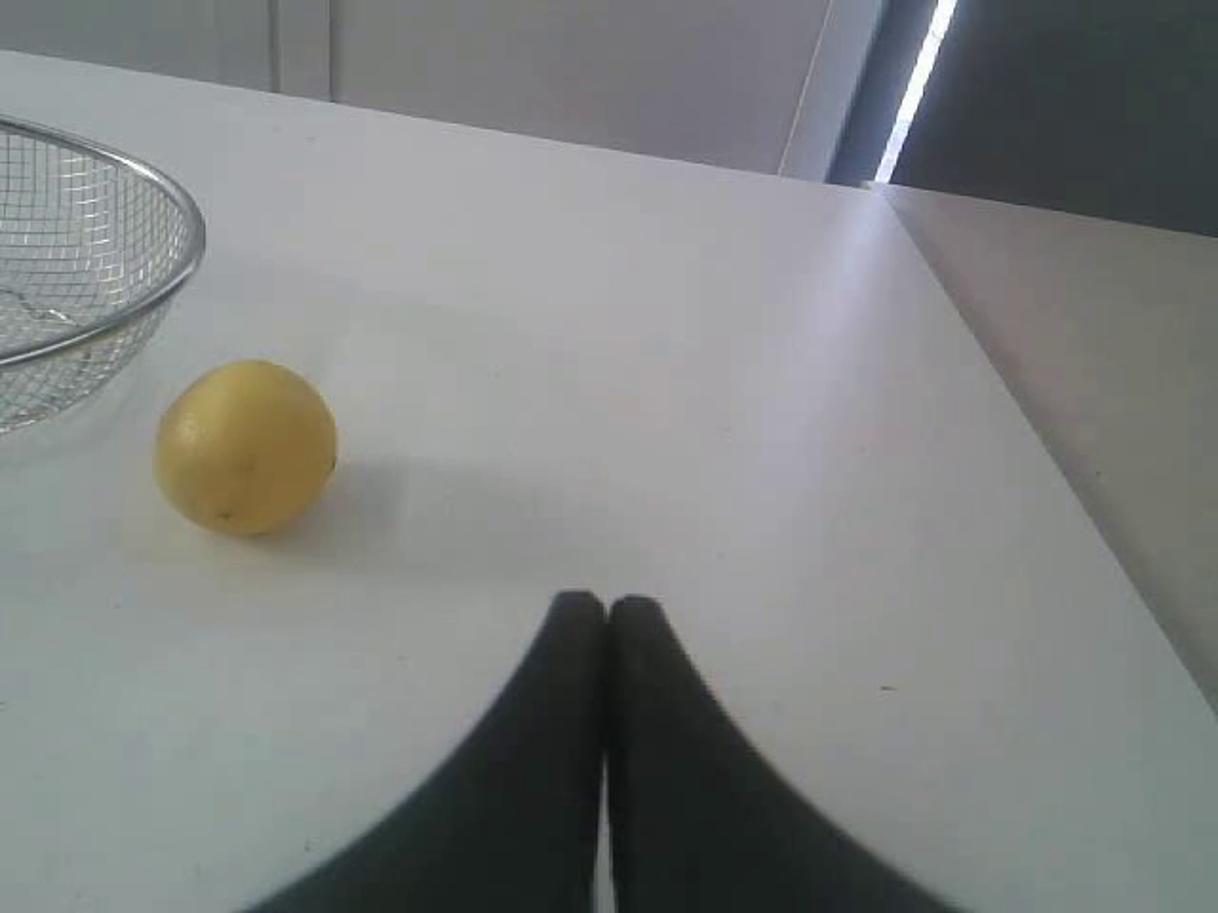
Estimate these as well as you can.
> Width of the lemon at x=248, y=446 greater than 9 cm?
No
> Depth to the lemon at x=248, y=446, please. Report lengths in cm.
31.2
